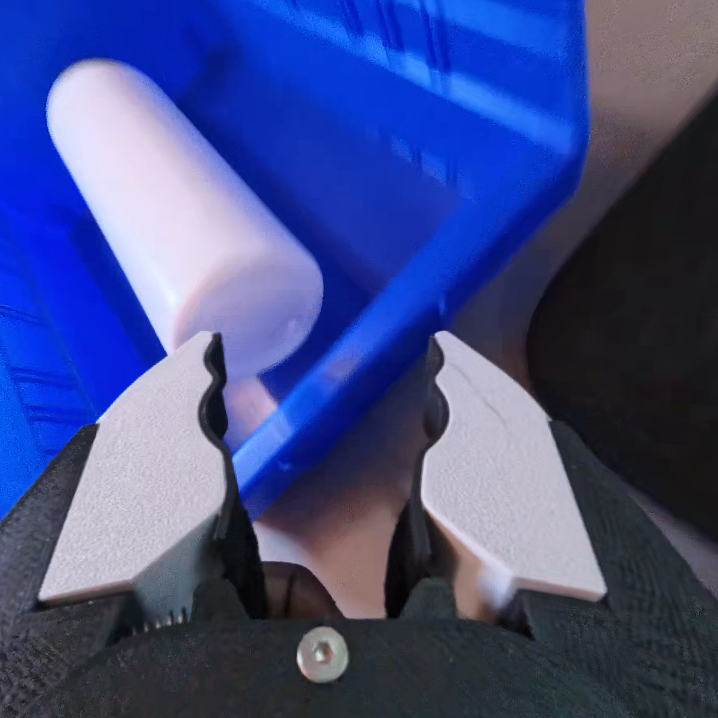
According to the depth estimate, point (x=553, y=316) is 6 in from the camera.
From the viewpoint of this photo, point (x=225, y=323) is 6 in away.
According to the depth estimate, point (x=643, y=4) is 7 in from the camera.
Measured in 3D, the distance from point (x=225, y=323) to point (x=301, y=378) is 2 in.
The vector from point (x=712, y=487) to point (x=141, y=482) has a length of 6 in.
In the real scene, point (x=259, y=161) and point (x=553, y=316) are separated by 8 in, point to point.
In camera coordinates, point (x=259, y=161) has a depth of 10 in.
